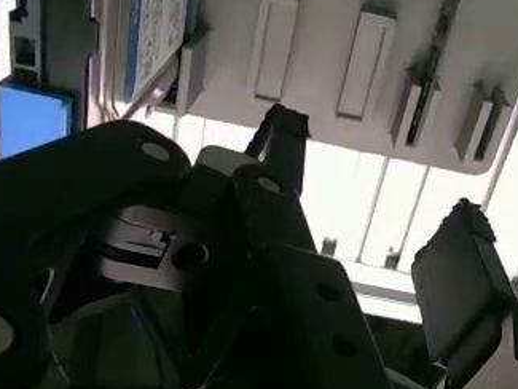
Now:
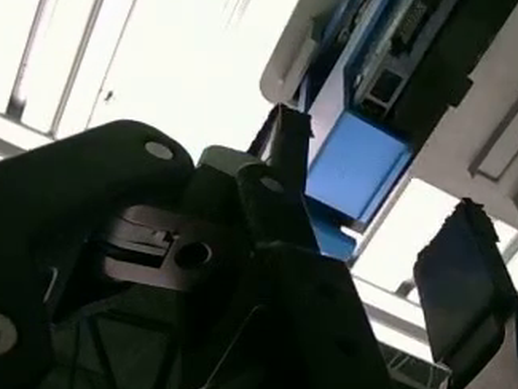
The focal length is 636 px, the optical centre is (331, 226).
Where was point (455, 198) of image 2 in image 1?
[340, 147]
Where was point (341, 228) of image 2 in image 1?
hidden
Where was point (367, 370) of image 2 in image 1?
on the gripper
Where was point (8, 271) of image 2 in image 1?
on the gripper
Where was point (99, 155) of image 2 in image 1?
on the gripper
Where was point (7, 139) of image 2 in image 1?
out of view
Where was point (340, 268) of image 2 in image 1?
on the gripper
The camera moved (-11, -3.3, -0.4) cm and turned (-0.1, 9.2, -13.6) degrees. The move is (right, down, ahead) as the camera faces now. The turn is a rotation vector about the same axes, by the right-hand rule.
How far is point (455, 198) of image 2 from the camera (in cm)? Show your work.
In image 1: (340, 147)
Lens distortion: small
Corrected for the turn = (340, 147) rotated by (0.1, -9.2, 13.6) degrees = (257, 137)
Shift in x = 257 - 455 = -198 px
Pixels from centre = 257 - 331 = -74 px
Depth = (focal length × move right - pixels from centre × move ahead) / shift = (636 × (-11) - (-74) × (-0.4)) / (-198) = (-6996 - 29.6) / (-198) = -7025.6 / (-198) = 35.5 cm
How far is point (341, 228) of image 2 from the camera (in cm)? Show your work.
In image 1: hidden, so can't triangulate
Depth by eye ≈ 18.0 cm
